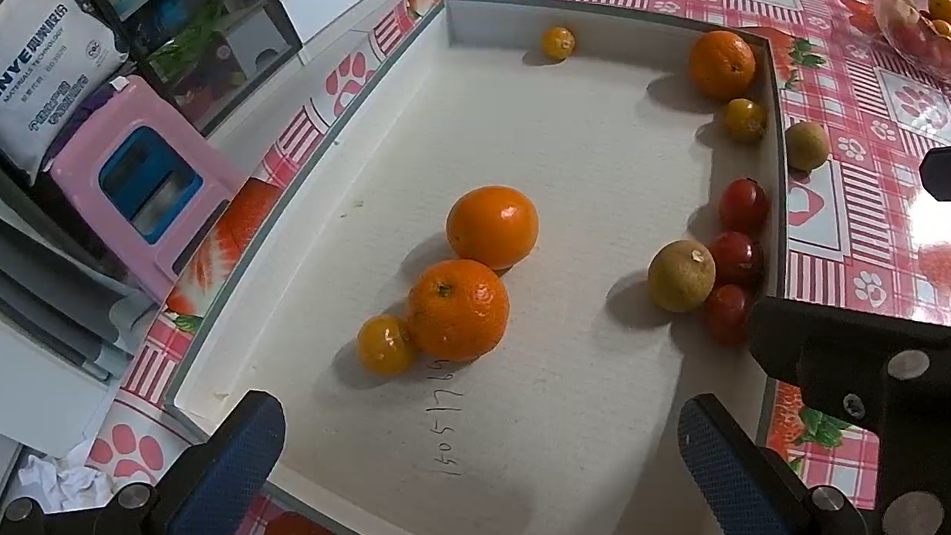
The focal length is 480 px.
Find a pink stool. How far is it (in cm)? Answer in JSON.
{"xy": [137, 171], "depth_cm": 80.9}
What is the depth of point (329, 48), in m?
1.43
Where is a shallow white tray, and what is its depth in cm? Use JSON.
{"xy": [527, 474], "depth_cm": 15.7}
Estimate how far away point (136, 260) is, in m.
0.84
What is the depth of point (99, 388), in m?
0.86
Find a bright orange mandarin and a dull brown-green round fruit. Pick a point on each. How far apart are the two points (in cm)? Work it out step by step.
Bright orange mandarin: at (459, 300), depth ≈ 16.5 cm
Dull brown-green round fruit: at (682, 269), depth ≈ 16.2 cm
Offset in the image plane ≈ 8.2 cm
Depth offset = 16.5 − 16.2 = 0.3 cm
Straight-line distance = √(offset in the image plane² + depth offset²) = √(8.2² + 0.3²) = 8.2 cm
